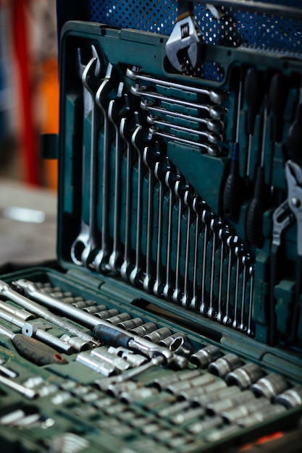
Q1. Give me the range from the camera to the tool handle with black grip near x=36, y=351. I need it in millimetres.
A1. 1627 millimetres

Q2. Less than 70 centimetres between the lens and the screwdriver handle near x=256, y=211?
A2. no

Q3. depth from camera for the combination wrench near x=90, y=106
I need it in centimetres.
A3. 182.9 centimetres

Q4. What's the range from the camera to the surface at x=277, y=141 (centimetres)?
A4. 154.9 centimetres

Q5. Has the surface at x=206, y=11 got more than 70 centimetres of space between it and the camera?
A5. yes

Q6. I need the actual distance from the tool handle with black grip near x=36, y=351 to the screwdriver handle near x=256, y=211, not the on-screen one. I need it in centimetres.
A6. 34.3 centimetres

